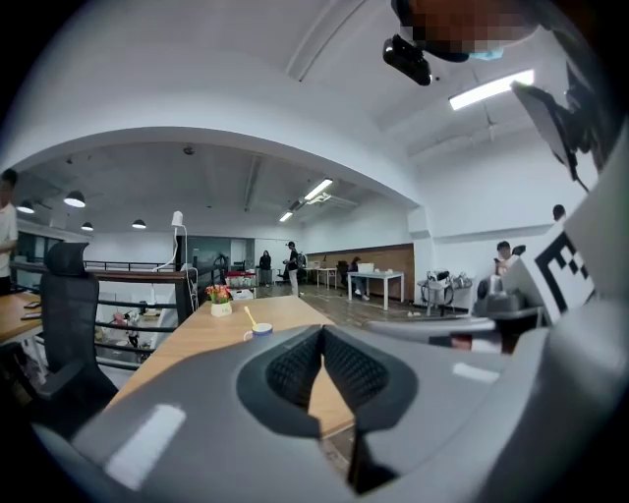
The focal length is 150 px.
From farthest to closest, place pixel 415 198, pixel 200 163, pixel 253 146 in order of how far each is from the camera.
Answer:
1. pixel 200 163
2. pixel 415 198
3. pixel 253 146

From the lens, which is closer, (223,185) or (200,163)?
(200,163)

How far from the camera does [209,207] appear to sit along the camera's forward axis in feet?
14.978

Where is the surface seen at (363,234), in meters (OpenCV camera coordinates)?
(1.276, -0.460, 3.954)

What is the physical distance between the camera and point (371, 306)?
3.011 metres

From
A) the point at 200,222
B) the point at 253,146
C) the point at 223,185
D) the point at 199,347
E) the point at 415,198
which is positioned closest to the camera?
the point at 199,347

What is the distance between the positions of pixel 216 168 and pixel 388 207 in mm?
4329

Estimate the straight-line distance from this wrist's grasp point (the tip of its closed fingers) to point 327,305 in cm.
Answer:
337.0

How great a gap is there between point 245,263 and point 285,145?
4.998 m

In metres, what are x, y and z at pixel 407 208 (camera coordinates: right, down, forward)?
(1.841, -0.861, 2.681)

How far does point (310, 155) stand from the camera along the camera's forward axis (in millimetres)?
1324

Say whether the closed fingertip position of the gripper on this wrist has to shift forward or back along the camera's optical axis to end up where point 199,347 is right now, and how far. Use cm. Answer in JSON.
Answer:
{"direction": "forward", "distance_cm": 31.1}

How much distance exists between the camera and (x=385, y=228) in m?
3.387

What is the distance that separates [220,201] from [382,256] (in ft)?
18.524

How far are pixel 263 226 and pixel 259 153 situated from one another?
3.432 meters

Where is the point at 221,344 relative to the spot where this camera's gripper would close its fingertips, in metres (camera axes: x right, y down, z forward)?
(-0.386, 0.319, 0.363)

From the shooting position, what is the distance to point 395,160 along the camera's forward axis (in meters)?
2.142

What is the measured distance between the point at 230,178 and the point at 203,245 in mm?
2728

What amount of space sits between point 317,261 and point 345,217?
204.1 centimetres

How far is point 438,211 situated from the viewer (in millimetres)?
2308

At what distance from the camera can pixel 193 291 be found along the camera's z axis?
1046 millimetres

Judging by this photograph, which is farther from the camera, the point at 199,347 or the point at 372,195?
the point at 372,195

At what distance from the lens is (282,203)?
5.291 m

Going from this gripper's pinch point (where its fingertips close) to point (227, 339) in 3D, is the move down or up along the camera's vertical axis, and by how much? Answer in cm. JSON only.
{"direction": "down", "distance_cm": 32.2}

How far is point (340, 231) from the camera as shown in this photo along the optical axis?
465.5cm

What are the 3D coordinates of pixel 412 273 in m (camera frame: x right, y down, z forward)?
(2.073, 0.492, 2.876)
